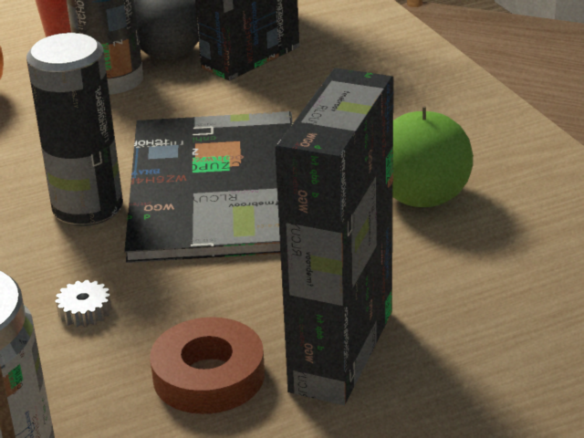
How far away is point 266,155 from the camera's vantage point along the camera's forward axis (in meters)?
1.02

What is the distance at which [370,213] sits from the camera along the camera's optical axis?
77.5cm

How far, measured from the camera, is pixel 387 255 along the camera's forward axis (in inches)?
32.64

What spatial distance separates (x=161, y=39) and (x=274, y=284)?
332 millimetres

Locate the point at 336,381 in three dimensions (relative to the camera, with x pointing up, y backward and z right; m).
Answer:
(-0.097, -0.787, 0.026)

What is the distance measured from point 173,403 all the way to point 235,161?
0.881 feet

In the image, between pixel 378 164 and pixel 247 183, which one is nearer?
pixel 378 164

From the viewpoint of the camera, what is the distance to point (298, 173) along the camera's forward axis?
71.2 centimetres

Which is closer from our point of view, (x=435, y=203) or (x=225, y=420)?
(x=225, y=420)

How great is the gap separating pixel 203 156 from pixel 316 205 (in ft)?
1.04

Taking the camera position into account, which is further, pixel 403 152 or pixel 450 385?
pixel 403 152

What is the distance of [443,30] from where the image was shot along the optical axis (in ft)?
7.31

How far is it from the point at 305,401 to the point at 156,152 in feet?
1.00

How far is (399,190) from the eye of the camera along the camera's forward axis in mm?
944

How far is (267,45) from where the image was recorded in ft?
3.81

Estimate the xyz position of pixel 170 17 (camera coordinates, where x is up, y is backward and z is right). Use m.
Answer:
(0.174, -1.139, -0.105)

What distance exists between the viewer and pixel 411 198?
3.100 ft

